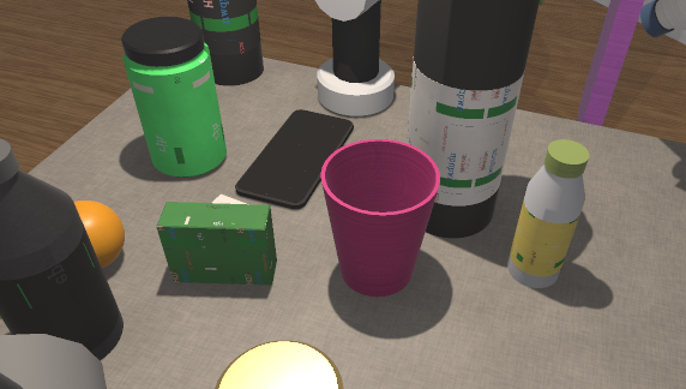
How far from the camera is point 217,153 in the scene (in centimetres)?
61.0

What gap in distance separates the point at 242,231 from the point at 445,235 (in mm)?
186

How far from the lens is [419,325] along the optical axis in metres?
0.473

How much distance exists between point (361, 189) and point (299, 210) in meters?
0.094

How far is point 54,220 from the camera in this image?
0.384m

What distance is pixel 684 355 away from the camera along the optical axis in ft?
1.465

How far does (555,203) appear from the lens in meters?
0.440

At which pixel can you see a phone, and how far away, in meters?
(294, 160), 0.620 meters

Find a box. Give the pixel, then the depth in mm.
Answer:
[218, 243], 476 mm

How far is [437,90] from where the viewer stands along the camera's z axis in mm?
456

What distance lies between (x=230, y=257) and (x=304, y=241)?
0.079 m

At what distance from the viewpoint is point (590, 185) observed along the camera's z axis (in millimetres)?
600

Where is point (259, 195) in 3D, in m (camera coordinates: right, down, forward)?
(-0.078, 0.001, 0.581)

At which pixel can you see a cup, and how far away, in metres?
(379, 187), 0.506 metres

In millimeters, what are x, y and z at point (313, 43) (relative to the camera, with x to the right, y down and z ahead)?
(-122, -643, 2634)

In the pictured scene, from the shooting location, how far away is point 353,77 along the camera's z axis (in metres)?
0.676
